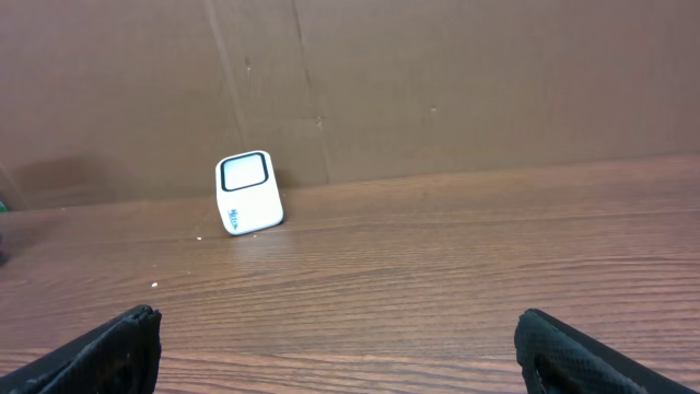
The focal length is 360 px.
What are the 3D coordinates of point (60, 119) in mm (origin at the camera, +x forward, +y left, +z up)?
(705, 574, 152)

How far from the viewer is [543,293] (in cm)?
33.7

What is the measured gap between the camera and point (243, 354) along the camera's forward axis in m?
0.33

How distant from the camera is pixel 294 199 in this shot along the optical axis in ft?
2.04

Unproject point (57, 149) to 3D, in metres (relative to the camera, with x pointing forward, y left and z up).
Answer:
(0.740, 0.610, 0.097)

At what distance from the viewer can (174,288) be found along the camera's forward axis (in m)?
0.44

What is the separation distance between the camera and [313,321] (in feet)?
1.16

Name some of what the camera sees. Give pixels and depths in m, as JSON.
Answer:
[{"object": "plain brown wall", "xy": [493, 89], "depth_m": 0.546}]

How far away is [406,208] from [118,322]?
1.544 ft

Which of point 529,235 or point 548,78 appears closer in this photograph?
point 529,235

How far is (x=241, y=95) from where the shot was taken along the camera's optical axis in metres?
0.62

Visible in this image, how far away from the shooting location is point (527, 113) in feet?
1.82

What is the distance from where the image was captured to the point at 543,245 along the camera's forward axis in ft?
1.31

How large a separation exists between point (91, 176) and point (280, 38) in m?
0.53

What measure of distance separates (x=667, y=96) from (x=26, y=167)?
1.21 m

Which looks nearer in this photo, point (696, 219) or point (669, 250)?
point (669, 250)

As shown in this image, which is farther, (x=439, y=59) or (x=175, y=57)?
(x=175, y=57)

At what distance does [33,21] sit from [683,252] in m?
1.00
